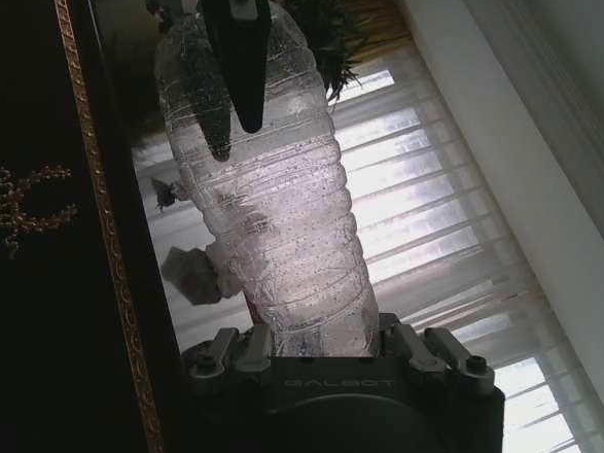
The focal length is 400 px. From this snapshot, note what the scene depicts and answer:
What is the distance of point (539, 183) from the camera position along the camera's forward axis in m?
2.008

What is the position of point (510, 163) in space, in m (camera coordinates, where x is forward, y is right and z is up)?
(2.203, 1.158, 0.352)

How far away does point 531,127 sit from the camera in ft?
6.271

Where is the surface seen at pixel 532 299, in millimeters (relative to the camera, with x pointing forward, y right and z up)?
(2531, 1474, -464)

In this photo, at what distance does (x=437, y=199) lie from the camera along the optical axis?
2.722 metres

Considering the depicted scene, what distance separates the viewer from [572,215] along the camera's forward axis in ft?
6.037

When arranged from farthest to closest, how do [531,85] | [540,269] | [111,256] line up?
[540,269]
[531,85]
[111,256]

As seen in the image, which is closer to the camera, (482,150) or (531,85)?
(531,85)

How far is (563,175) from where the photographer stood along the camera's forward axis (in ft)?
5.922

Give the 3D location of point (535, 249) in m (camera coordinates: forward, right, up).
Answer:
(2.282, 1.345, -0.133)

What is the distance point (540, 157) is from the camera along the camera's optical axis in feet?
6.307

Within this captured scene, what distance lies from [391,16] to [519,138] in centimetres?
151.1

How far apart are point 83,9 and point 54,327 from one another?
301mm

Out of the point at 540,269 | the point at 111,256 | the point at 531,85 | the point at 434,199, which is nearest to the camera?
the point at 111,256

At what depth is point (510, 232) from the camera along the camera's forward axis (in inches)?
103.73

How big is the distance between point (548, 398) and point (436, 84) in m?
2.212

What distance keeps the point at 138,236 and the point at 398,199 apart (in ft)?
8.290

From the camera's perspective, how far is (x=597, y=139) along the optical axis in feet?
5.735

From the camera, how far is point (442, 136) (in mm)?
2851

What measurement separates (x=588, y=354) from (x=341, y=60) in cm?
207.6

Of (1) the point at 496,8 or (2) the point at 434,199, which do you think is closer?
(1) the point at 496,8

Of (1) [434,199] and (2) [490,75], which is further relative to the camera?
(1) [434,199]

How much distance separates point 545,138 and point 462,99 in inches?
30.60
